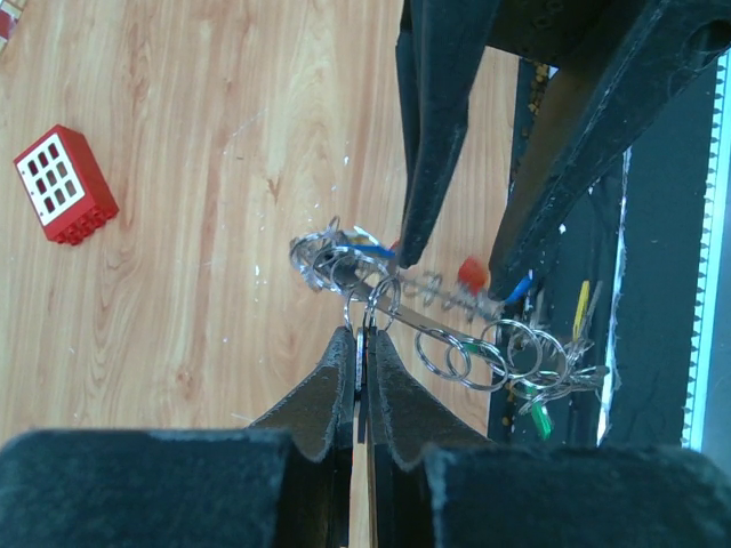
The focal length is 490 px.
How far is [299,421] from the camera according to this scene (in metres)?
0.080

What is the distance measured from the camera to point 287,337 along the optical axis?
0.432 meters

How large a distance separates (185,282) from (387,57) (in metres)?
0.272

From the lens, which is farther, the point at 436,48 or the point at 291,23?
the point at 291,23

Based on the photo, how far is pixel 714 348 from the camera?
345mm

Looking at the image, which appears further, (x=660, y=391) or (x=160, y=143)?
(x=160, y=143)

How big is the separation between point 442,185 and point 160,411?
42.3 centimetres

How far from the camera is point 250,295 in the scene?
44.4 cm

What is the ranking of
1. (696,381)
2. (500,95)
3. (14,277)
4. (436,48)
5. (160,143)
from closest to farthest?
(436,48)
(696,381)
(500,95)
(160,143)
(14,277)

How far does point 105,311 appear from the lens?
483 mm

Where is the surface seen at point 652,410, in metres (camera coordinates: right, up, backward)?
(0.207, -0.098, -0.351)

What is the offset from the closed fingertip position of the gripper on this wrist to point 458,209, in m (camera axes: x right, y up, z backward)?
(0.076, 0.071, -0.251)

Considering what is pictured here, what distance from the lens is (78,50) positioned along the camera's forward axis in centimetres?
51.4

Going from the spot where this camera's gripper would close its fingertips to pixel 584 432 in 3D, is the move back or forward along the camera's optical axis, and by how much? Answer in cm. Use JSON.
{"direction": "forward", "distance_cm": 21.4}

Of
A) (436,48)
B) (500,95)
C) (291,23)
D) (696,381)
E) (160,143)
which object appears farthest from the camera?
(160,143)

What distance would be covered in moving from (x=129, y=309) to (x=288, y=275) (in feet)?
0.555

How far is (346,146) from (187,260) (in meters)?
0.182

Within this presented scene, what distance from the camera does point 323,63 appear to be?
43.9cm

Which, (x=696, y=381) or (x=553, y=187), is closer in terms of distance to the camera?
(x=553, y=187)

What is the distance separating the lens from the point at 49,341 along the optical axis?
0.499 metres

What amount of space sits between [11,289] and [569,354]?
54.7 cm

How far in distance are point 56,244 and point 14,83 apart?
7.48 inches

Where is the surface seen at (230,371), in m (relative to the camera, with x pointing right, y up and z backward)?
(-0.122, -0.088, -0.444)

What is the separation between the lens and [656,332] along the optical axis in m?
0.354

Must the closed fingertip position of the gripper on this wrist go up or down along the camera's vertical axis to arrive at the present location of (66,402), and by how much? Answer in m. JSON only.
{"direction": "down", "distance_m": 0.109}

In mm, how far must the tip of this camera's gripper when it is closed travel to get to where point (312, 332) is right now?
282

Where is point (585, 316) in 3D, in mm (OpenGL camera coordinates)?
(165, -32, -369)
